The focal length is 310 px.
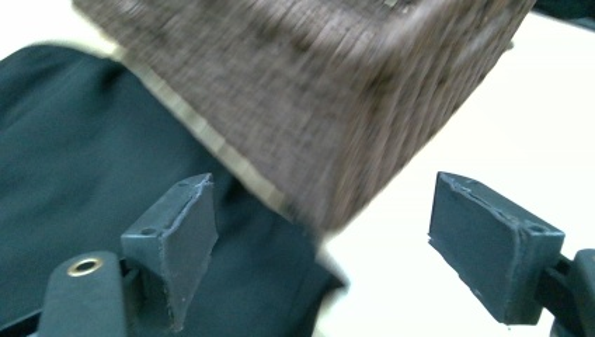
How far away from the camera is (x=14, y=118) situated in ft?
0.774

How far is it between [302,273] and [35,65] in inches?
11.91

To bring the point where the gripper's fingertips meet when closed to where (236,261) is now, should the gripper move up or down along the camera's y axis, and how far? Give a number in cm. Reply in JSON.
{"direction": "down", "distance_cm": 4.7}

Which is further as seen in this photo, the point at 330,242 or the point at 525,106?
the point at 525,106

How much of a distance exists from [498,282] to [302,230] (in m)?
0.129

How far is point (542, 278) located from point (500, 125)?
0.223m

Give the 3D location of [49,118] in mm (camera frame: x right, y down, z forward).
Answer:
(-192, -38, 235)

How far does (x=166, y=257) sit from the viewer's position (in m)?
0.066

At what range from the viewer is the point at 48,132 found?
227 millimetres

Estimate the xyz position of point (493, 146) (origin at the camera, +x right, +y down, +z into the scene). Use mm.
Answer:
(149, -16, 230)

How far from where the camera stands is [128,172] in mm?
212

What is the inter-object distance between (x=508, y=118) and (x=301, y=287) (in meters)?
0.217

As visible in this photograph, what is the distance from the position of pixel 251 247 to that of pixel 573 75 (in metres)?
0.334

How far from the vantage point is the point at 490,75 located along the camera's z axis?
0.281m

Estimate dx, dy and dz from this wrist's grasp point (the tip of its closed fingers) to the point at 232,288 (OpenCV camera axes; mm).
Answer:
(-44, 59, 53)

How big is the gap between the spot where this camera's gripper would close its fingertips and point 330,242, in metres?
0.081

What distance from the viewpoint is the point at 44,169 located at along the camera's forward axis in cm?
20.9

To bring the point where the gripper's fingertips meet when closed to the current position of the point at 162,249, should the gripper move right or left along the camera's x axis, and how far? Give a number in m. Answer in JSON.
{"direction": "left", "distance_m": 0.038}

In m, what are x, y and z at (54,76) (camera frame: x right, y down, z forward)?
(-0.215, -0.081, 0.268)

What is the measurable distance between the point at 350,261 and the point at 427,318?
0.048 meters

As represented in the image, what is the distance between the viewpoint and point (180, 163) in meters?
0.218

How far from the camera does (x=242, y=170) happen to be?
8.30 inches

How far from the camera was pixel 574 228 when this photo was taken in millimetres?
190
